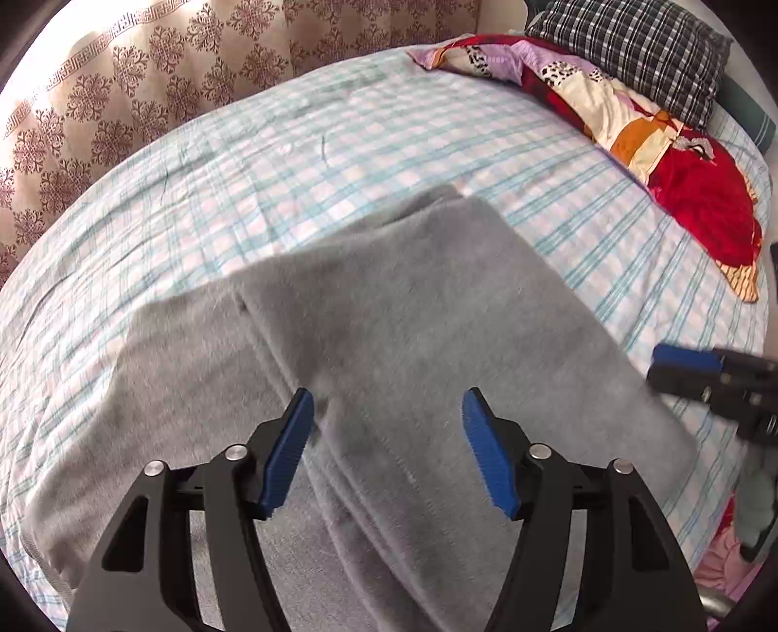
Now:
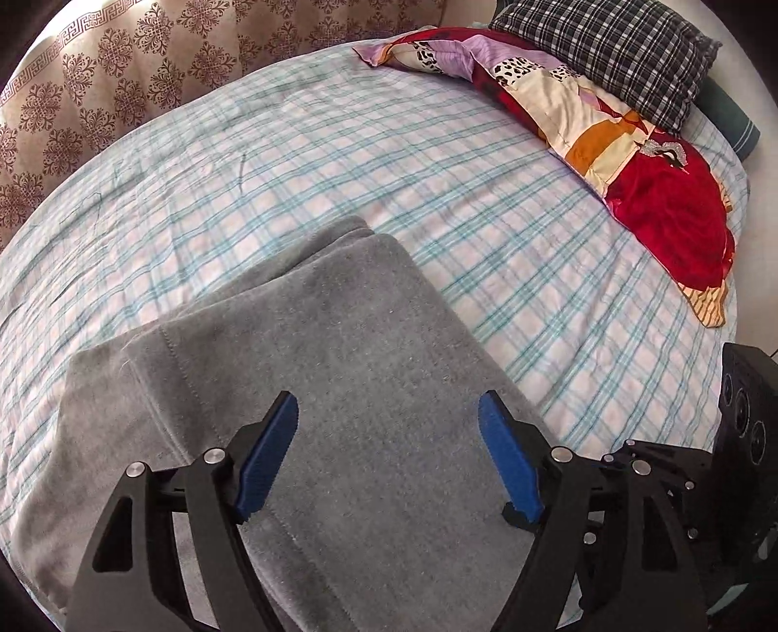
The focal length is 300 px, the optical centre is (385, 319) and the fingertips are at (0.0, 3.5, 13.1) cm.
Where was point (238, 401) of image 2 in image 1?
[354, 332]
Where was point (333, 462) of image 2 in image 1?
[453, 391]
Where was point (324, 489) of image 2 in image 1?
[443, 421]
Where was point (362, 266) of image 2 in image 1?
[467, 218]
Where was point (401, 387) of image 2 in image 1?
[514, 317]
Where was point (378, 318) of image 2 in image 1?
[486, 259]
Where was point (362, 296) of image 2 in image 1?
[470, 241]
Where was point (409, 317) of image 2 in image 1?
[513, 259]
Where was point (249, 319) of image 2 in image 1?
[365, 256]
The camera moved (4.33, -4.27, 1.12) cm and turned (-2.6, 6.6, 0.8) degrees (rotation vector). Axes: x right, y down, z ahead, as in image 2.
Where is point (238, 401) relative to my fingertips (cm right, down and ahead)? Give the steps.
Same point in image 1: (354, 332)
Lens distortion: too large to triangulate
Depth by eye ≈ 13.3 cm
Right of the camera ≈ -7.4 cm
Down from the camera ≈ 4.1 cm
From the fingertips = (right, down, depth) − fingertips = (-7.4, 4.1, 13.3) − (0.0, 3.5, 13.1) = (-7.4, 0.6, 0.2) cm
Between the fingers? no
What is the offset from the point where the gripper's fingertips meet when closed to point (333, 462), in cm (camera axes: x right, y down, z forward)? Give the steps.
Same point in image 1: (453, 391)
Lens distortion: too large to triangulate
Depth by eye ≈ 14.3 cm
Right of the camera ≈ -2.7 cm
Down from the camera ≈ 7.5 cm
From the fingertips = (right, down, depth) − fingertips = (-2.7, 7.5, 14.3) − (0.0, 3.5, 13.1) = (-2.7, 4.0, 1.2) cm
Between the fingers? no
